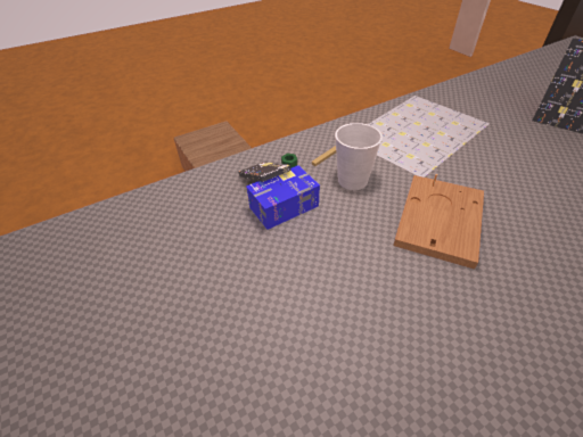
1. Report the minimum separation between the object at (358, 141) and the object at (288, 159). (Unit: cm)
9.2
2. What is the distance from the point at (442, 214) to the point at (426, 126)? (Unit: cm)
32.5
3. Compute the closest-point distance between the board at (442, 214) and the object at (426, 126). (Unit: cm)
1.9
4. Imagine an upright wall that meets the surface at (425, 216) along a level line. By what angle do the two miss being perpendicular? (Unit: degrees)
0
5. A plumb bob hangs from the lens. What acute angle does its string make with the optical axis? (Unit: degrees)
45
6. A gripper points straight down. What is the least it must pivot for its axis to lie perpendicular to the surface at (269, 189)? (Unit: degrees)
0
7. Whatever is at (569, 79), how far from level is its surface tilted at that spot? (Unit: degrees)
77
